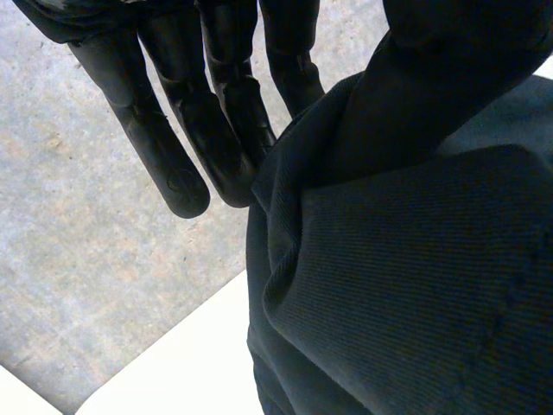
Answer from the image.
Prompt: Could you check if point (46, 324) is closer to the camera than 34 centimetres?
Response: No

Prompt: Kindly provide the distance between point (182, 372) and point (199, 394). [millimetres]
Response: 85 millimetres

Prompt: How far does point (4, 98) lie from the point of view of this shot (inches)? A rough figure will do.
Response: 22 inches

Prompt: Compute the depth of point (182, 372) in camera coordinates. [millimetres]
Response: 540 millimetres

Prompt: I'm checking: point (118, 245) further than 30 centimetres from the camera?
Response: Yes

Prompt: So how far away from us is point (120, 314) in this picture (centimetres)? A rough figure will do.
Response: 66 centimetres

